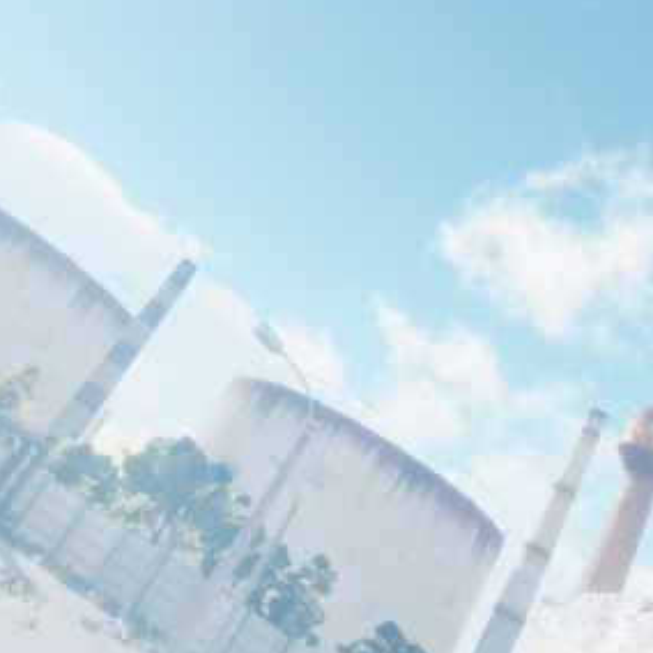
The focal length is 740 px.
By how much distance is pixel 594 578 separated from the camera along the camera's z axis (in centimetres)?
7763

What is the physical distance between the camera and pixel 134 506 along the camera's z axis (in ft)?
153

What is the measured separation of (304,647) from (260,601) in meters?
9.30

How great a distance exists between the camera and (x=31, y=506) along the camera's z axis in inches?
1781

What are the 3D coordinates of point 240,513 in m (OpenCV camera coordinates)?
(-5.71, 12.20, 49.84)

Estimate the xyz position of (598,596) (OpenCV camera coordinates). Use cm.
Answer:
(417, 408, 1163)

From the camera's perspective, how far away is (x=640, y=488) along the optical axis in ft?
265

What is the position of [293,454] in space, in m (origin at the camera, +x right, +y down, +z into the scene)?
(-0.75, 2.80, 16.80)

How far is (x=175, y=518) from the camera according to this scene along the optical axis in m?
45.9

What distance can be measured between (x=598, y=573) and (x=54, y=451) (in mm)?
56802

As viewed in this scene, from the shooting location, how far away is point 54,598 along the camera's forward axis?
3430 cm

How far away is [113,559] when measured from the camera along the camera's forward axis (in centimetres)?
4450

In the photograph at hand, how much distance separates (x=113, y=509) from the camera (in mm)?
51995

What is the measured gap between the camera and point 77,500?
149 ft

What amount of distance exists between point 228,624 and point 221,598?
42.9 ft
